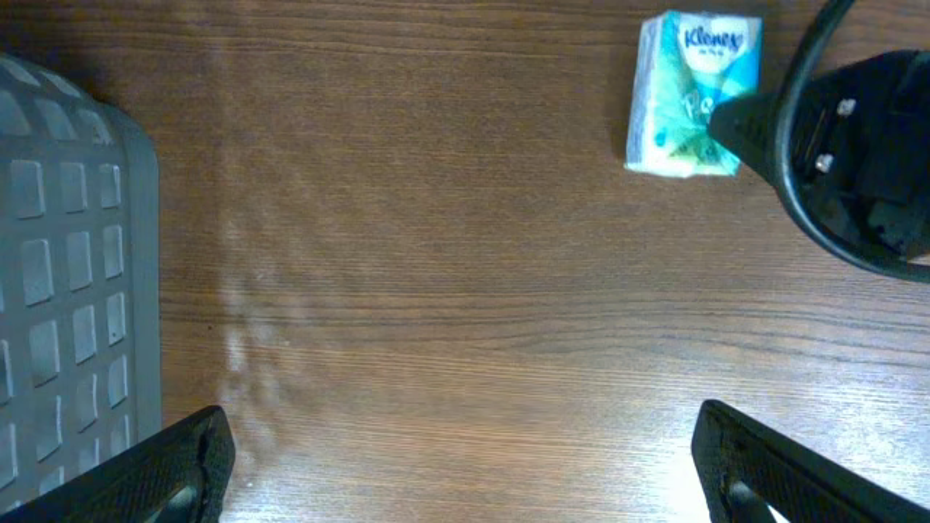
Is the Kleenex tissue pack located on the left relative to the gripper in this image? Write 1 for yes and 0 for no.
0
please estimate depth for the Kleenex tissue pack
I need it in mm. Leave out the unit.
226
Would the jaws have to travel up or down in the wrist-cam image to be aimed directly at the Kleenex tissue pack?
up
